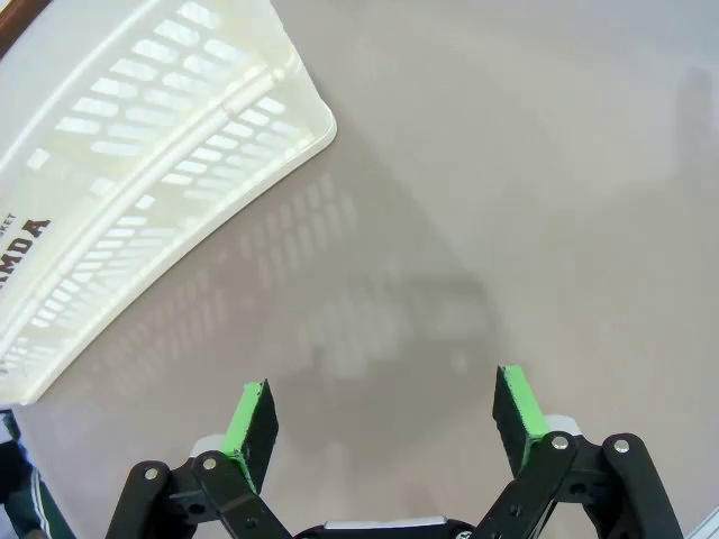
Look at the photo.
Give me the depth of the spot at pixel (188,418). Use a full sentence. The spot at pixel (188,418) appears at a camera distance of 26.0 cm.
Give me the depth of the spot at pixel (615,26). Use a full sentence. The spot at pixel (615,26) appears at a camera distance of 24.0 cm.
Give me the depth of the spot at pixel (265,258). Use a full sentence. The spot at pixel (265,258) appears at a camera distance of 26.3 cm.
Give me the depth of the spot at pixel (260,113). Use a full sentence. The spot at pixel (260,113) appears at a camera distance of 19.5 cm.
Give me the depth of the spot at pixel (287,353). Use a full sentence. The spot at pixel (287,353) appears at a camera distance of 25.4 cm.
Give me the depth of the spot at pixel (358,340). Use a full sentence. The spot at pixel (358,340) appears at a camera distance of 24.8 cm.
